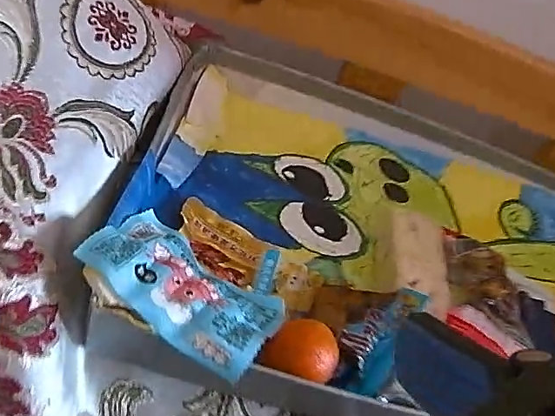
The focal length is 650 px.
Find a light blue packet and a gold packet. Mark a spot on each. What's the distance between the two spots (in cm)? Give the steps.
Light blue packet: at (185, 298), depth ~ 28.4 cm
Gold packet: at (220, 245), depth ~ 36.4 cm
Offset across the image ~ 2.3 cm
Depth offset = 36.4 - 28.4 = 8.0 cm
Distance = sqrt(offset across the image**2 + depth offset**2) = sqrt(2.3**2 + 8.0**2) = 8.3 cm
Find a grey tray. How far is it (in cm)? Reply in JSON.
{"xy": [329, 398], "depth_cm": 27.8}
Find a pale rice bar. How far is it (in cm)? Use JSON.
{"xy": [416, 254], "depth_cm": 35.7}
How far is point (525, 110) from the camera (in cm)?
46.6
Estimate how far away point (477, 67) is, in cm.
45.6
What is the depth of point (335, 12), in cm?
45.3
